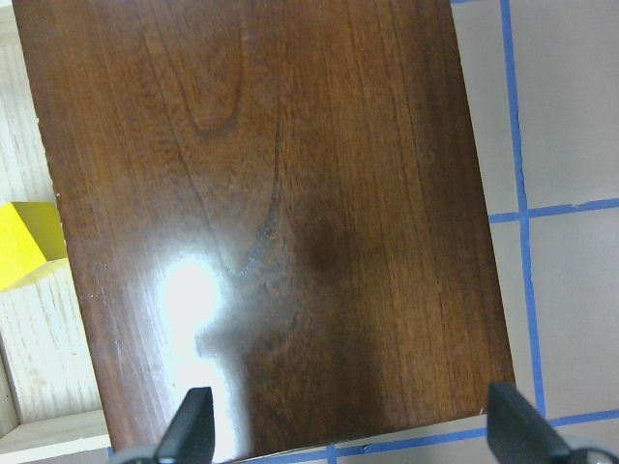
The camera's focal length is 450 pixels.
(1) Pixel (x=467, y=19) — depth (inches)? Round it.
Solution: 19 inches
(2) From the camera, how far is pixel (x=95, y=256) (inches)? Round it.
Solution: 10 inches
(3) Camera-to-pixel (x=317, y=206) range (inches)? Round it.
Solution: 10 inches
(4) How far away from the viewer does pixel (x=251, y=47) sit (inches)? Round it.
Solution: 10 inches
